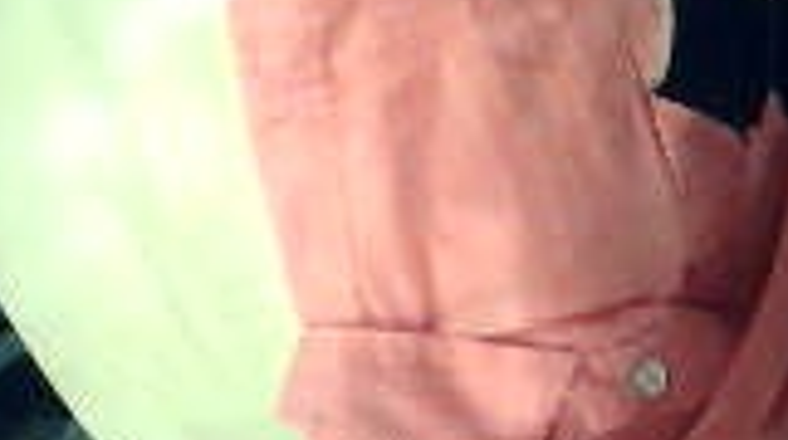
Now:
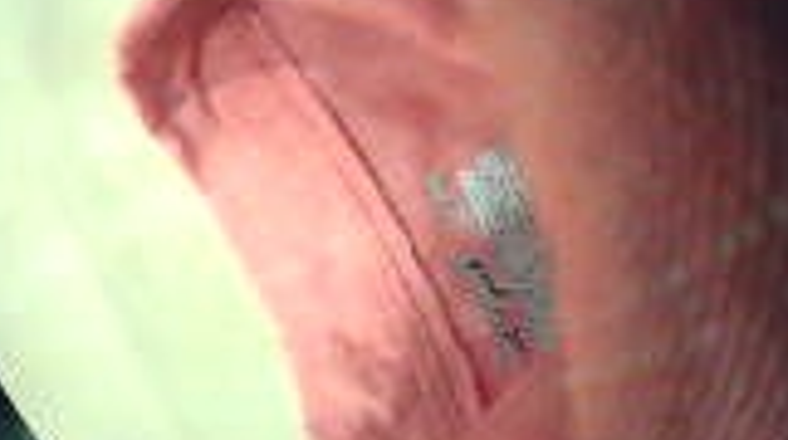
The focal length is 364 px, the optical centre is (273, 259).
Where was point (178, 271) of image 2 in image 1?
[282, 434]
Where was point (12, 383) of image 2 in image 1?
out of view
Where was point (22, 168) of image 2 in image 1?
[166, 364]
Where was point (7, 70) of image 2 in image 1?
[149, 307]
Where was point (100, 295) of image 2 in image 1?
[226, 433]
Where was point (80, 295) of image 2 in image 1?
[210, 430]
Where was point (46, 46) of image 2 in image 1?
[189, 312]
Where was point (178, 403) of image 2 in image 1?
out of view
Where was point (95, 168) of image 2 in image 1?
[231, 383]
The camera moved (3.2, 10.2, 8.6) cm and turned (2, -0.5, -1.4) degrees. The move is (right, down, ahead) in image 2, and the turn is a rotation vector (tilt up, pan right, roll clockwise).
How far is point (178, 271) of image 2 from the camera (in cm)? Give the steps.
In image 1: (282, 434)
Lens distortion: too large to triangulate
Estimated depth: about 10.5 cm
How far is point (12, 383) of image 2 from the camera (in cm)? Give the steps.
In image 1: out of view, so can't triangulate
Estimated depth: about 19.5 cm
